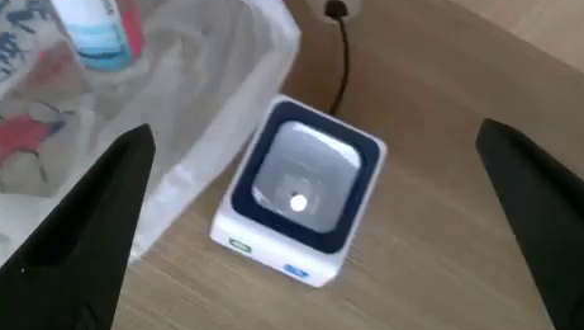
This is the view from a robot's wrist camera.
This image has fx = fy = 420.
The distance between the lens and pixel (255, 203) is 22.8 centimeters.
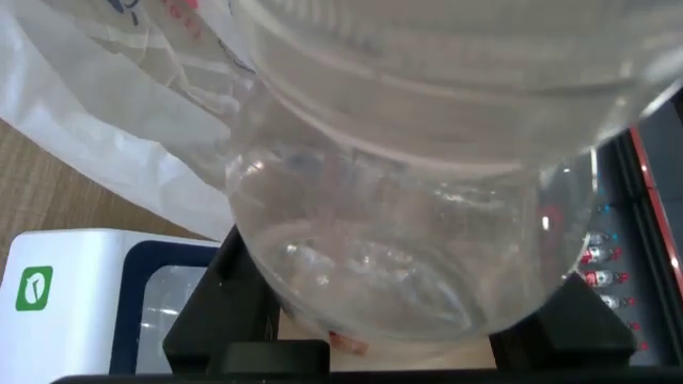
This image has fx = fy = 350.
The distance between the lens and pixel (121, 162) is 15.2 centimeters.
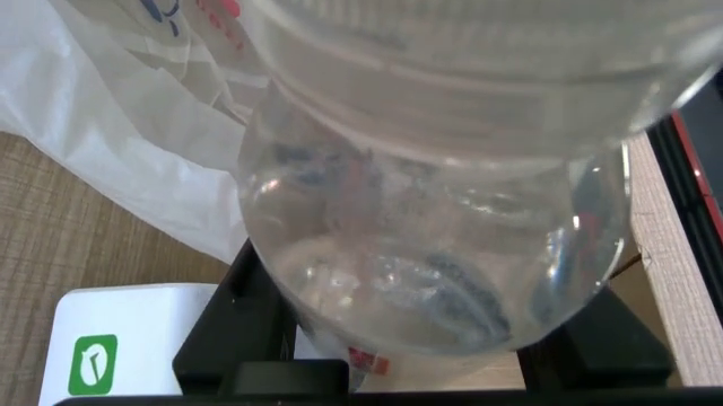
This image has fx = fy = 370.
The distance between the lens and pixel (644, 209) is 27.3 centimeters.
